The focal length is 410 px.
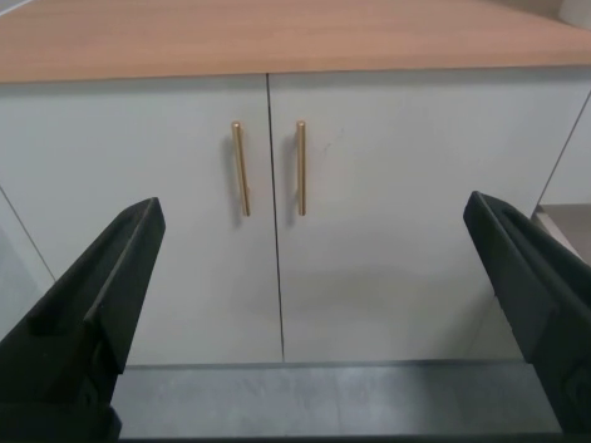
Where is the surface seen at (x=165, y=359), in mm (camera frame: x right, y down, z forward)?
(-285, 300, 868)

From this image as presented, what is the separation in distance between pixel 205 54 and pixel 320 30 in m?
0.175

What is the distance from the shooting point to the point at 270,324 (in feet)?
2.613

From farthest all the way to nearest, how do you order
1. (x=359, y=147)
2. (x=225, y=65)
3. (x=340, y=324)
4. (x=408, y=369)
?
(x=408, y=369) → (x=340, y=324) → (x=359, y=147) → (x=225, y=65)

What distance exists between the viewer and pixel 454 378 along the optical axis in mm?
980

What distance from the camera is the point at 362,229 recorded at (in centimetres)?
63.5

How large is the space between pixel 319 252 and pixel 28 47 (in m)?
0.494

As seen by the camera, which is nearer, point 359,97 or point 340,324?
point 359,97

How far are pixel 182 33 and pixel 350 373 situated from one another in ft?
2.702

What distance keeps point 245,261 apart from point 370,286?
229 millimetres

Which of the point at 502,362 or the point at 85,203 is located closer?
the point at 85,203

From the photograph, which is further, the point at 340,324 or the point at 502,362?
the point at 502,362

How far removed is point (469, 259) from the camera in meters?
0.686

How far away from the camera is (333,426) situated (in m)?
0.895

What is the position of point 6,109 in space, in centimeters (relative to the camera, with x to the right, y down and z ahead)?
(-35.4, -13.7, 48.5)

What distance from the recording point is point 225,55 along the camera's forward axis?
0.459m

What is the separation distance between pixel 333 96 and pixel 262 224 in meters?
0.225

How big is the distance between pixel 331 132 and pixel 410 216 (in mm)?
193

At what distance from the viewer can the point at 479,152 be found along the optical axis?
54.9 cm

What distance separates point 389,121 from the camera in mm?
514

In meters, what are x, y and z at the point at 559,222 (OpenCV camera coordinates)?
(0.471, 0.002, 0.732)

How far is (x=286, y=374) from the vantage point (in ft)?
3.276

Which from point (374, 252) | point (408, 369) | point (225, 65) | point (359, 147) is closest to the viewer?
point (225, 65)
